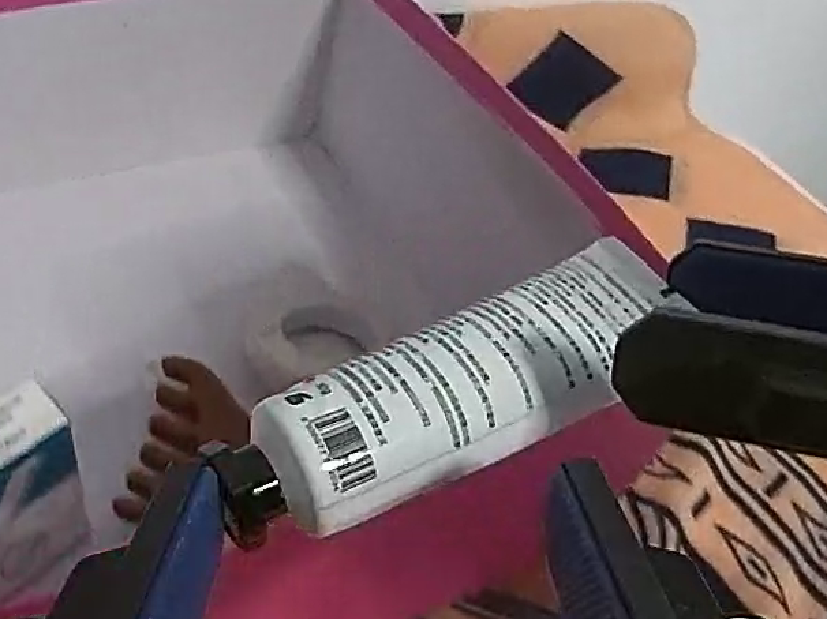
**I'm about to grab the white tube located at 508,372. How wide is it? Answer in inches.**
About 1.0 inches

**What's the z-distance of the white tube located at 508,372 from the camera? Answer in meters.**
About 0.139 meters

